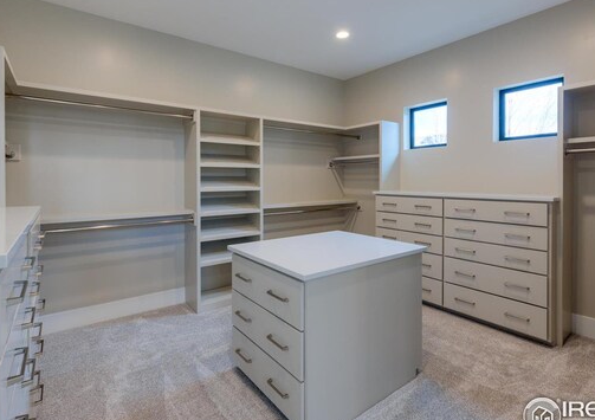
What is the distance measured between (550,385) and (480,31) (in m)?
3.00

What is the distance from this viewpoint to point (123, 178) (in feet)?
9.72

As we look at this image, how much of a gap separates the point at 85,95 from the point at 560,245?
3737 mm

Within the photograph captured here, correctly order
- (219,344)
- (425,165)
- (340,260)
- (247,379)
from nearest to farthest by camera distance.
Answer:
(340,260) < (247,379) < (219,344) < (425,165)

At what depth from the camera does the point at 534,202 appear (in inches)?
98.3

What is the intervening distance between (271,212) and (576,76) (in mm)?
3015

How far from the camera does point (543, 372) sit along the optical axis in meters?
2.17

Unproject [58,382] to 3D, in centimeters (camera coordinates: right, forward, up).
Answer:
(-147, 199, -106)

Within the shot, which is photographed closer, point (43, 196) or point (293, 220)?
point (43, 196)

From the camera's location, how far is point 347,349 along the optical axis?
65.2 inches

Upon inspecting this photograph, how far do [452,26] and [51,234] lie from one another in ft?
13.1

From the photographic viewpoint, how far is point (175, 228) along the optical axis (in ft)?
10.7

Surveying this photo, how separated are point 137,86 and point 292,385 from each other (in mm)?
2841

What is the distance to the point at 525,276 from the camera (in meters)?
2.58

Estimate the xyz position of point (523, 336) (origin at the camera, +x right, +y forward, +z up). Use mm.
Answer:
(1760, 2623, -985)

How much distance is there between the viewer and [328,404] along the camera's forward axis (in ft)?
5.24

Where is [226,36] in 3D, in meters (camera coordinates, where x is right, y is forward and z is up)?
(-0.71, 3.19, 1.73)

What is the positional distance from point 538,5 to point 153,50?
134 inches

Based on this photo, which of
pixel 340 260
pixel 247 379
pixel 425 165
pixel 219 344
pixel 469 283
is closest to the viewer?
pixel 340 260

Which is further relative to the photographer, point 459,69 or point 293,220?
point 293,220

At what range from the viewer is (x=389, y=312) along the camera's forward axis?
1831 mm

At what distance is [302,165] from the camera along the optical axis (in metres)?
4.24

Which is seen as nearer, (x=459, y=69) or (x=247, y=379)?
(x=247, y=379)
